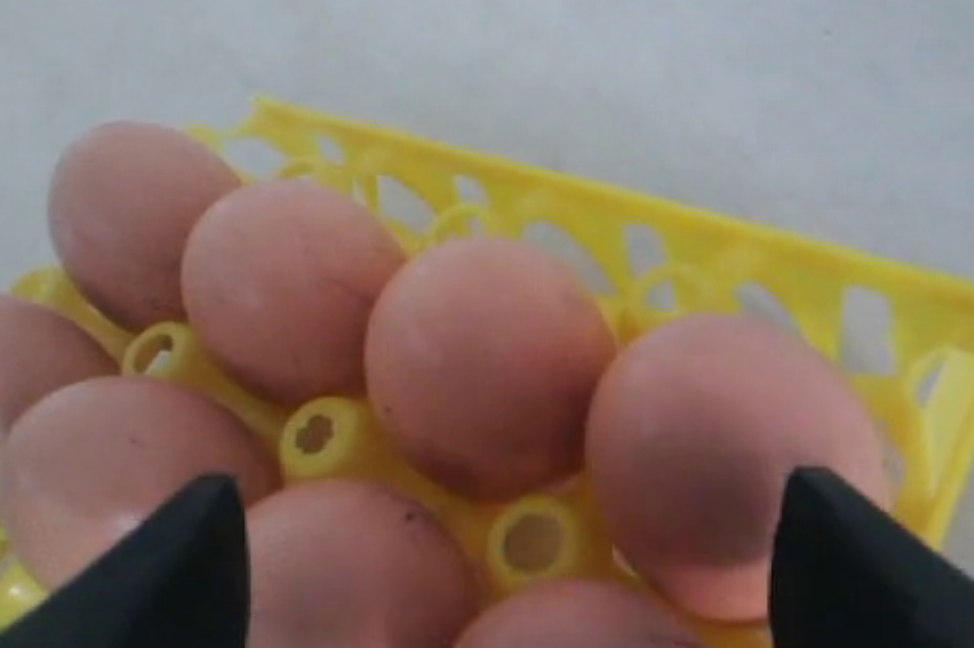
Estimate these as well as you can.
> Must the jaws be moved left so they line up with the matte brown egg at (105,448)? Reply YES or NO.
YES
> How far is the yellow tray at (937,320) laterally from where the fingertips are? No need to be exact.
right 8 cm
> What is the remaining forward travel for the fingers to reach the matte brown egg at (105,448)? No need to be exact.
approx. 5 cm
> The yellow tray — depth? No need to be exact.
approx. 18 cm
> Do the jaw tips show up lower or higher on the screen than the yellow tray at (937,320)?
lower
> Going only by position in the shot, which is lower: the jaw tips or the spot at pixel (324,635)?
the spot at pixel (324,635)
